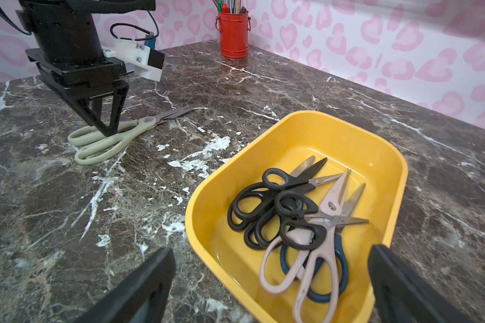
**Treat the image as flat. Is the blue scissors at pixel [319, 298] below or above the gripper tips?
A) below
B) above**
A) below

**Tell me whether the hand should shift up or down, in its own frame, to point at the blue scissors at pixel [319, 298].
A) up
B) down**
B) down

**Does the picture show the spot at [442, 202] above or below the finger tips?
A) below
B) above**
B) above

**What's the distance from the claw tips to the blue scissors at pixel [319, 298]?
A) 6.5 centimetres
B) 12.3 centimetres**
B) 12.3 centimetres

